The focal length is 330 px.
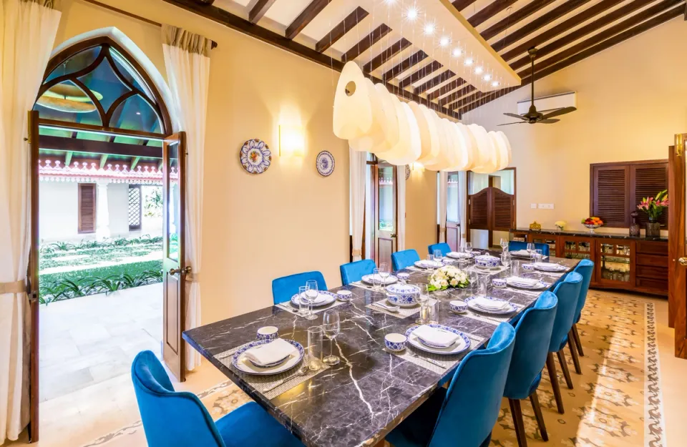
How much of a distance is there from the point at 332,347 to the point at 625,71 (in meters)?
6.14

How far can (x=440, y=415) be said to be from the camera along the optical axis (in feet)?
3.71

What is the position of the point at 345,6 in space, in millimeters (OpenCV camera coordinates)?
(16, -1934, 2914)

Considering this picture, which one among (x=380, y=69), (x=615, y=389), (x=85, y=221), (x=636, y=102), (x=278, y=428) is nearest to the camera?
(x=278, y=428)

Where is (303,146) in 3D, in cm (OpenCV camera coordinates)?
(-42, -81, 342)

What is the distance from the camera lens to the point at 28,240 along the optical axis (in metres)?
1.88

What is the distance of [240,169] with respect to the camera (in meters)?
2.96

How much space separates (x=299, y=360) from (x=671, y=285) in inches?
157

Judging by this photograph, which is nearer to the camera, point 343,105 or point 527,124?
point 343,105

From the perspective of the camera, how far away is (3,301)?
1819 mm

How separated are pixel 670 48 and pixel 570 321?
4938mm

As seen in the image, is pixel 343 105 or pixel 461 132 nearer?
pixel 343 105

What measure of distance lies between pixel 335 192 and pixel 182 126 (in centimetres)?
184

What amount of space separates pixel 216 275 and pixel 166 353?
77cm

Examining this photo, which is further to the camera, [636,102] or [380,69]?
[636,102]

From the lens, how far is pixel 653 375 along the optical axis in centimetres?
258

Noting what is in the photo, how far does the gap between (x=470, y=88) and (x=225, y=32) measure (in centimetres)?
407

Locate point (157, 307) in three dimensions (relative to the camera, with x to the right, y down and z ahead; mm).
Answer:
(-2507, 1140, 4410)

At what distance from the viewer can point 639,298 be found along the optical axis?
15.0ft

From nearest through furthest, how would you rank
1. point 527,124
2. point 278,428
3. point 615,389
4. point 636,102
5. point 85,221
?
point 278,428 → point 615,389 → point 636,102 → point 527,124 → point 85,221

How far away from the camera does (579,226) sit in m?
5.36

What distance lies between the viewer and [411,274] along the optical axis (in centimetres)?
273

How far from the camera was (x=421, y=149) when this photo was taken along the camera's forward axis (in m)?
1.94
